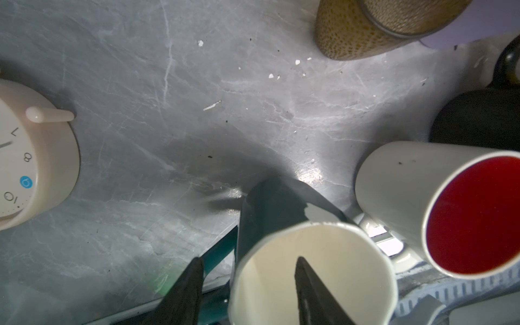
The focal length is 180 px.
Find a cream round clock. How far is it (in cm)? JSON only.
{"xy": [38, 146], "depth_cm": 14.6}
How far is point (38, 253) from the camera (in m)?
0.203
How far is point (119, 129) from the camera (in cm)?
17.9
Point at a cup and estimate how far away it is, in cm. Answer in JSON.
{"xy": [439, 183], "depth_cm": 11.3}
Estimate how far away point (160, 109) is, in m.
0.176
